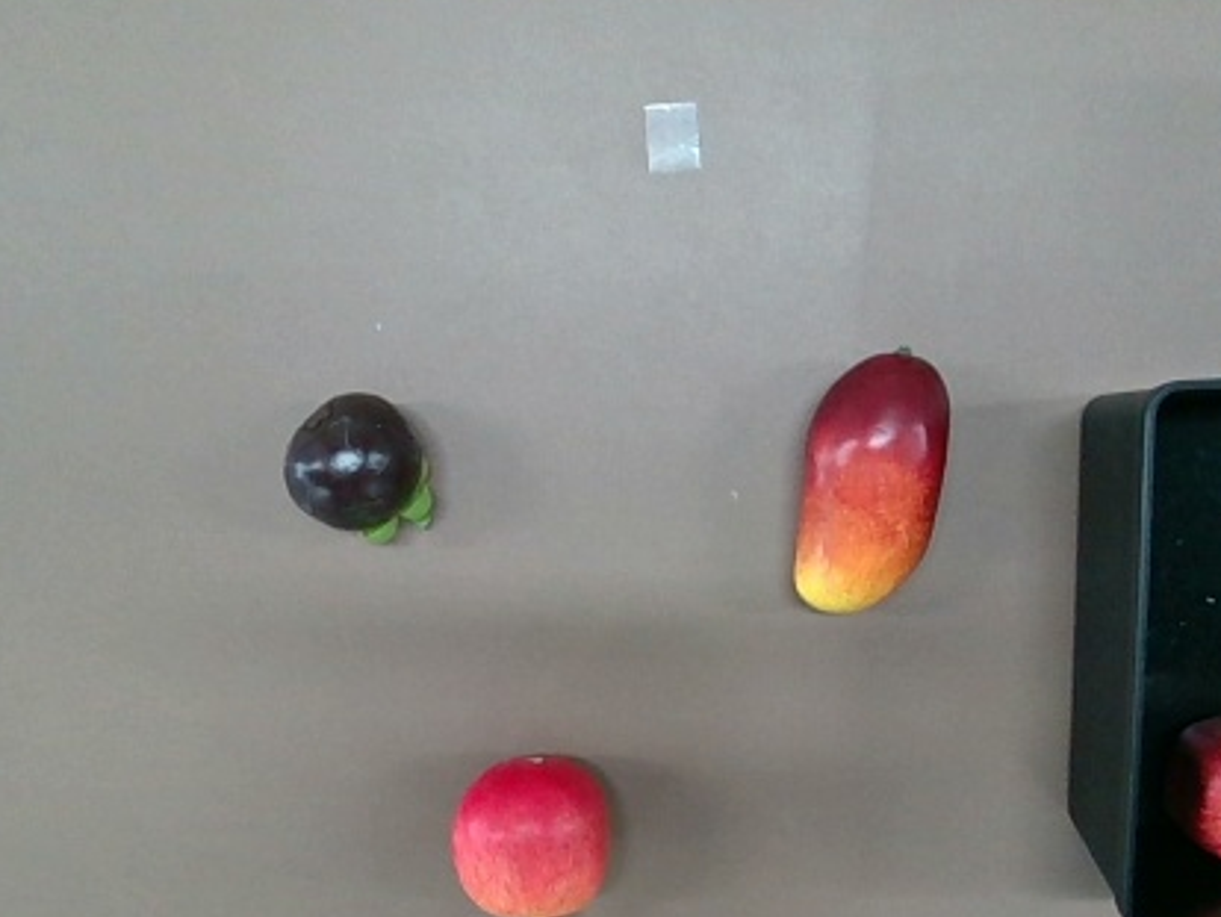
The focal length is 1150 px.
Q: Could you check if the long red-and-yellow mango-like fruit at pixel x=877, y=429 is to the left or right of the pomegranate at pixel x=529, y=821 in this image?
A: right
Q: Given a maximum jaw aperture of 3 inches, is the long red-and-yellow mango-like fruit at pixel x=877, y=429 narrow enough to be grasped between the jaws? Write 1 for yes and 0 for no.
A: 1
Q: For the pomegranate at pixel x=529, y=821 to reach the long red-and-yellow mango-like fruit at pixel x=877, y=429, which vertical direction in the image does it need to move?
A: up
